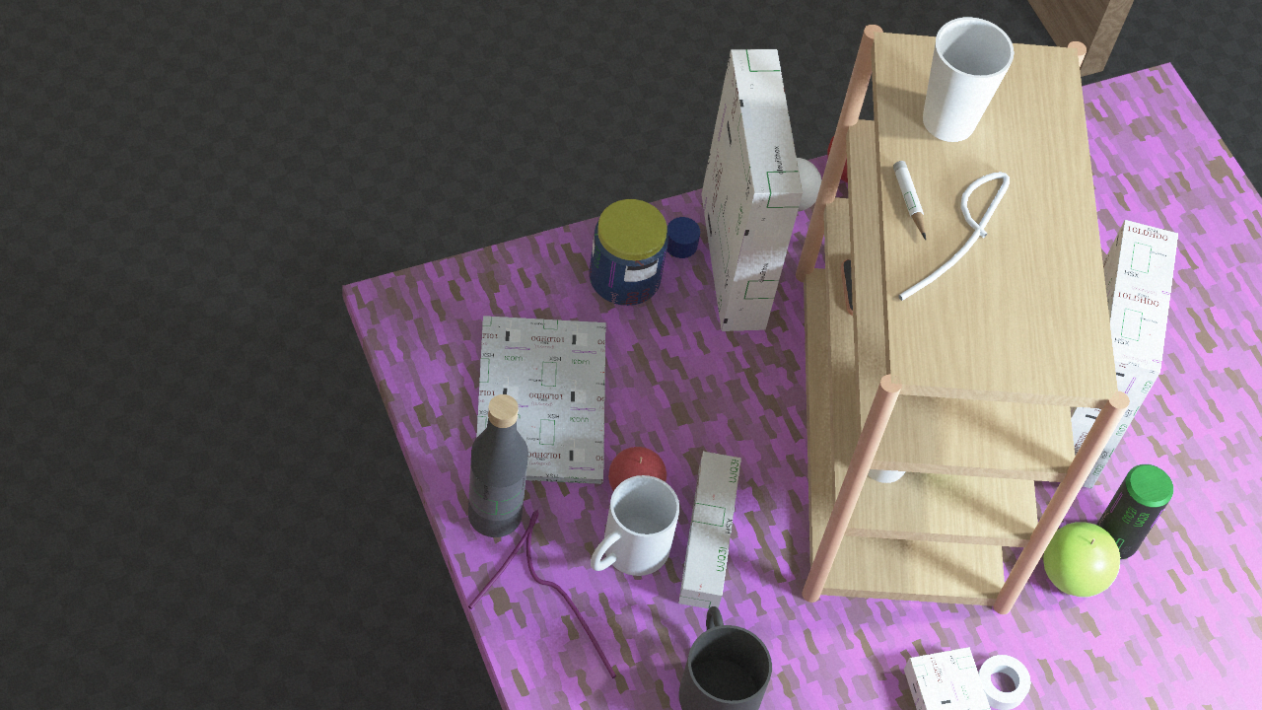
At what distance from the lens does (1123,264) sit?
7.297 feet

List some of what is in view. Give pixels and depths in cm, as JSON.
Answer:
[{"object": "mug", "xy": [725, 669], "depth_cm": 220.1}, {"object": "cap", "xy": [682, 237], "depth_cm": 247.0}]

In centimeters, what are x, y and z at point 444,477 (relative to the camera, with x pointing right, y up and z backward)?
(-20.9, -13.7, -229.9)

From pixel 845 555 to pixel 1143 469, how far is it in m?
0.336

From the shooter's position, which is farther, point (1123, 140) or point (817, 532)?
point (1123, 140)

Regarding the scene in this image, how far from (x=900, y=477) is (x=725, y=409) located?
0.284 metres

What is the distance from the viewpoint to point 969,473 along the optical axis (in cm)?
202.7

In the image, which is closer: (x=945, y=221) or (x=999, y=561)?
(x=945, y=221)

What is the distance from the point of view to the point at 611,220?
2.378 m

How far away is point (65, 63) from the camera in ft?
11.069

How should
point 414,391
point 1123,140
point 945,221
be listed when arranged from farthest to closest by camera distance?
point 1123,140 → point 414,391 → point 945,221

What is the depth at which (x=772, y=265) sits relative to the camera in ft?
7.643

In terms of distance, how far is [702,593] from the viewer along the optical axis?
2212 millimetres

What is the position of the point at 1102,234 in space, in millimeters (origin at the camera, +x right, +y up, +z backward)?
(590, 151, -2569)

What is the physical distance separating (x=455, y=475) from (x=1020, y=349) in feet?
2.268

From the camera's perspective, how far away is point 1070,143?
206.3 cm

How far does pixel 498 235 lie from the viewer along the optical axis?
3.270 meters

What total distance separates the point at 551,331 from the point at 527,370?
6.1cm
